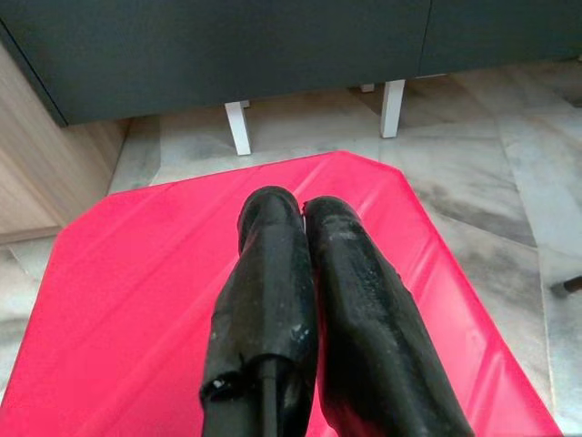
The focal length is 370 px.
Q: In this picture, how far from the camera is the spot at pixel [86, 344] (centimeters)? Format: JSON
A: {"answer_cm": 21.3}
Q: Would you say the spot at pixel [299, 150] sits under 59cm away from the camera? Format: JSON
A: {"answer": false}
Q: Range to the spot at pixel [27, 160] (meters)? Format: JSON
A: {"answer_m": 0.691}
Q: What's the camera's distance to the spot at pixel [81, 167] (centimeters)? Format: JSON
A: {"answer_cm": 86.5}
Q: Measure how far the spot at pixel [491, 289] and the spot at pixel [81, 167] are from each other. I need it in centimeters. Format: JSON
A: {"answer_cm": 92.9}
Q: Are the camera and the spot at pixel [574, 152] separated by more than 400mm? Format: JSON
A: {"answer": true}
